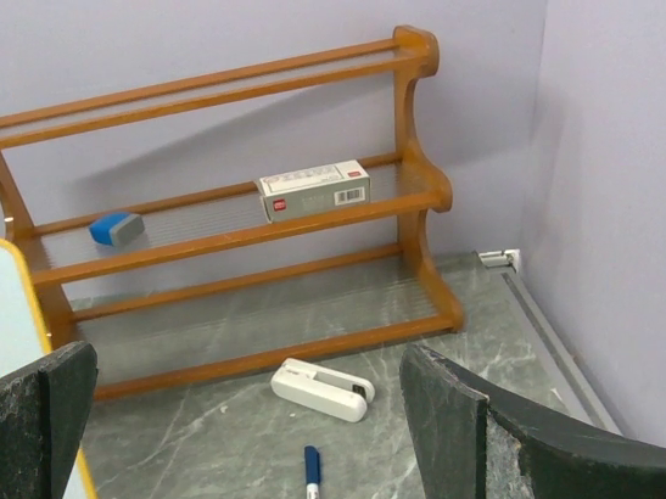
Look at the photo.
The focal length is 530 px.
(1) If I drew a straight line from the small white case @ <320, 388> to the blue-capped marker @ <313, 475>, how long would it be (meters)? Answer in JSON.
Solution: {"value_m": 0.09}
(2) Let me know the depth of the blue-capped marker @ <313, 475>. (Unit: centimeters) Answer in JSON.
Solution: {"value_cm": 48}
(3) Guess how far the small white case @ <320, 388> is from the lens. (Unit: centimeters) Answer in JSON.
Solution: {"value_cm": 54}
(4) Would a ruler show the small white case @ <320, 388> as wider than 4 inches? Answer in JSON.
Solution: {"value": false}
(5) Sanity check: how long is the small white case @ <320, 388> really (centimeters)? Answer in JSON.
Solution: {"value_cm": 10}
